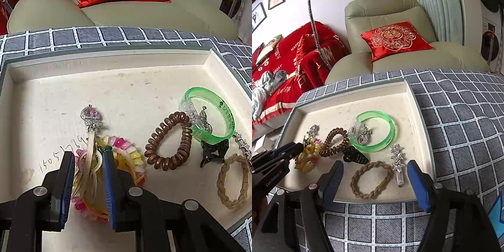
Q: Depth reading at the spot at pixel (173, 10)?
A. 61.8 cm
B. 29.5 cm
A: A
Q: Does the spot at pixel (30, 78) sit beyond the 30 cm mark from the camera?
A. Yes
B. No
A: B
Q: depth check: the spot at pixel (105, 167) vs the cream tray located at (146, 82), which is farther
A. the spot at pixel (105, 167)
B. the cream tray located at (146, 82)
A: B
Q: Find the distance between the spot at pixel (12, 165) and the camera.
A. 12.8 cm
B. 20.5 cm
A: A
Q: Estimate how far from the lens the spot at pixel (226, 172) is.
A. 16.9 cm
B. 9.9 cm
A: A
